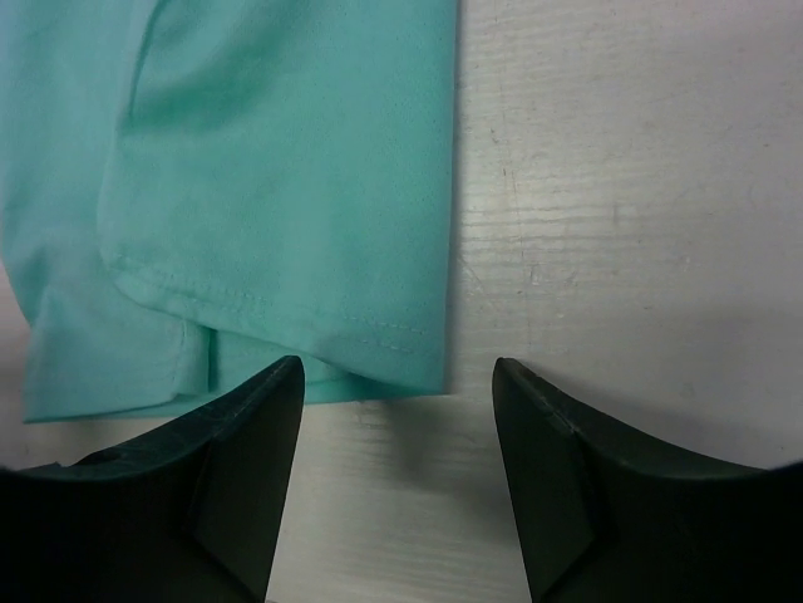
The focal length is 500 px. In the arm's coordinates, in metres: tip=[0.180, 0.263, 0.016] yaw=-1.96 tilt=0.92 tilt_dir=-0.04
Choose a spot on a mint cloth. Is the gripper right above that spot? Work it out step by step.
Mint cloth: pixel (227, 168)
Spot straight below the gripper: (398, 358)
Error right in the picture ≈ -0.073 m
Error up in the picture ≈ 0.066 m
Picture right, in the arm's axes = (cos(yaw), sin(yaw)) = (cos(-1.96), sin(-1.96)) = (-0.379, -0.925)
Picture up, in the arm's axes = (-sin(yaw), cos(yaw)) = (0.925, -0.379)
Move = error right * picture right + error up * picture up = -0.073 * (-0.379, -0.925) + 0.066 * (0.925, -0.379) = (0.089, 0.043) m
New position = tip + move = (0.180, 0.263) + (0.089, 0.043) = (0.269, 0.306) m
Distance to move = sqrt(0.089^2 + 0.043^2) = 0.099 m
Lined up (within 0.02 m)? 0.099 >= 0.02, so no
